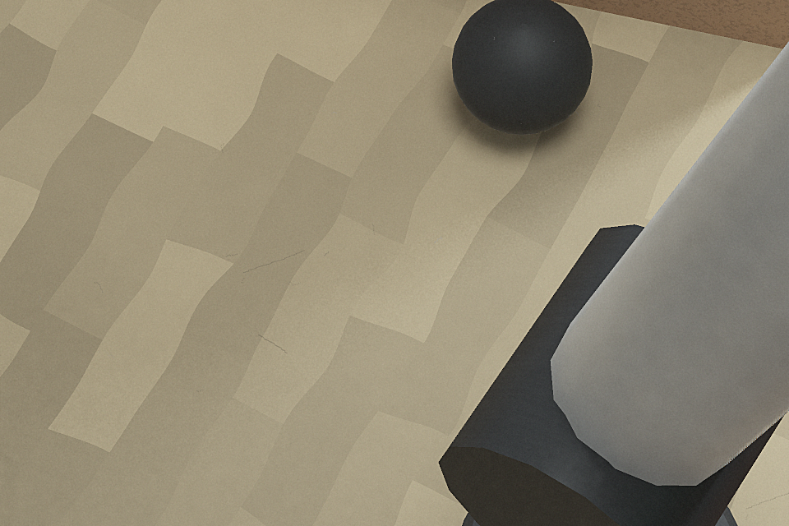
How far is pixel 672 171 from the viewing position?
1.026 m

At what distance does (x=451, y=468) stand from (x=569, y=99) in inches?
10.41

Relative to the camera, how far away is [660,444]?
706mm

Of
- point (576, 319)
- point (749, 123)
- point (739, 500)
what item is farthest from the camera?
point (739, 500)

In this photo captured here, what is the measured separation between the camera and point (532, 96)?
993 millimetres

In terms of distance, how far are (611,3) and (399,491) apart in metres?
0.237

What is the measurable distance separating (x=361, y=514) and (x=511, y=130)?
0.171m

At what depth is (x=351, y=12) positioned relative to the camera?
1065 mm

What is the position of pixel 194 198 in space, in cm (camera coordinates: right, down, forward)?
(-8.3, -2.7, 102.5)

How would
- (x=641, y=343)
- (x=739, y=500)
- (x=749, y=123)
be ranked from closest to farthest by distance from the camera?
(x=749, y=123) < (x=641, y=343) < (x=739, y=500)

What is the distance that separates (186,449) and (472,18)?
21.0cm

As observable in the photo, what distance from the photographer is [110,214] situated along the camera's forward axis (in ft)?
3.354

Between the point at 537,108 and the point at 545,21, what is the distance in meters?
0.035

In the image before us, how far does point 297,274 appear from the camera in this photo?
3.307 ft

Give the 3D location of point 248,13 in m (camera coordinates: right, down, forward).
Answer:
(-0.063, -0.107, 1.066)

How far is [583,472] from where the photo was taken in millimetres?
734

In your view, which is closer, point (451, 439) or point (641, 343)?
point (641, 343)

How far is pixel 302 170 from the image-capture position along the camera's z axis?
1.030 meters

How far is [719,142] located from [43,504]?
0.441 m

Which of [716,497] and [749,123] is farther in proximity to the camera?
[716,497]

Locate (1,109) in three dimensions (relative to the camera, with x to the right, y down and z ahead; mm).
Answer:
(-166, -65, 1046)

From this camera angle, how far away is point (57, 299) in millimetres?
1005

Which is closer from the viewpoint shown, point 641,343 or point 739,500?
point 641,343
